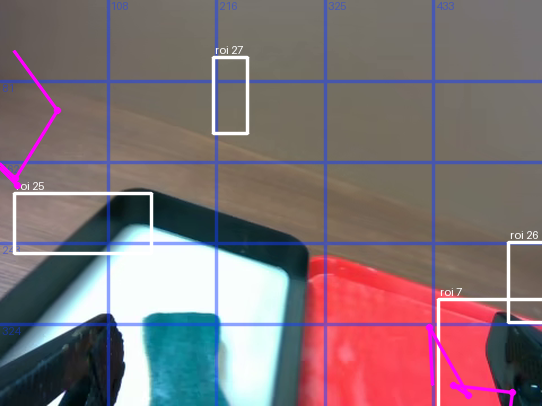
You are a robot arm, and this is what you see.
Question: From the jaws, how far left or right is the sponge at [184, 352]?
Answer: About 3.0 in left.

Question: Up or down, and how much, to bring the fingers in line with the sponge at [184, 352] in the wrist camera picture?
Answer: Offset is 4.5 in down.

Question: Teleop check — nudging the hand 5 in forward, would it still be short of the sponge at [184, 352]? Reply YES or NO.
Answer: NO

